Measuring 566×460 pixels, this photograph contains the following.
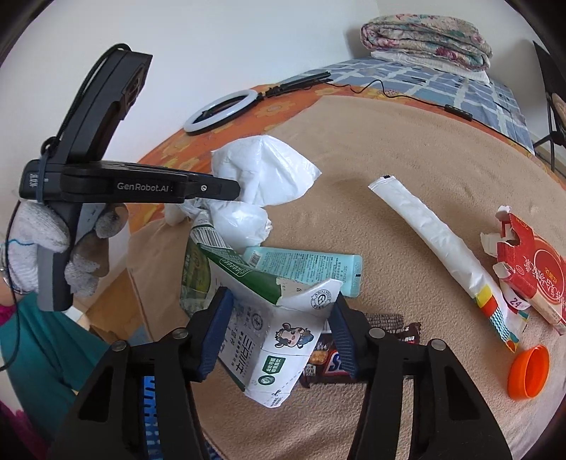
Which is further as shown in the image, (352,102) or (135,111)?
(135,111)

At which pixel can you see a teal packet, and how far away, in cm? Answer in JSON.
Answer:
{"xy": [304, 265], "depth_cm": 17.6}

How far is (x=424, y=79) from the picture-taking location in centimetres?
51.2

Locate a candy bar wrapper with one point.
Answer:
(336,357)

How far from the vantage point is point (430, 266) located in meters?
0.149

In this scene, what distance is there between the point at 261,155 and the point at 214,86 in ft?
2.444

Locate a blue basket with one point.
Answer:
(152, 417)

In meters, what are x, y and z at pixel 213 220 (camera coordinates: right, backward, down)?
(-0.050, -0.165, -0.011)

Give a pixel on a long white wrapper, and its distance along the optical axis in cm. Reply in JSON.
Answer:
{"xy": [431, 243], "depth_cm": 14.2}

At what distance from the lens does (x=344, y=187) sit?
0.231 meters

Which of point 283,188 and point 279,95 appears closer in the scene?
point 283,188

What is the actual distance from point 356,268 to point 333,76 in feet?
2.664

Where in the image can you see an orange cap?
(529, 371)

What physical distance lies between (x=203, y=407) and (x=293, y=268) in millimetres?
146

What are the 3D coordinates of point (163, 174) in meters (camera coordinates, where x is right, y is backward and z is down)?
(-0.064, -0.107, -0.034)

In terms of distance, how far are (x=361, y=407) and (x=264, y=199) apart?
0.177 meters

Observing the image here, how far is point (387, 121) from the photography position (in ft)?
0.959

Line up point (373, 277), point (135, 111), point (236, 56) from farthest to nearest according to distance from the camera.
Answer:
point (236, 56) > point (135, 111) > point (373, 277)

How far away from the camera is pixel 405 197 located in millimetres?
167

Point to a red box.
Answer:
(531, 268)

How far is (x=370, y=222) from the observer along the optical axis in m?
0.194

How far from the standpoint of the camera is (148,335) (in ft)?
0.631

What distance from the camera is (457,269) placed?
12.5 cm
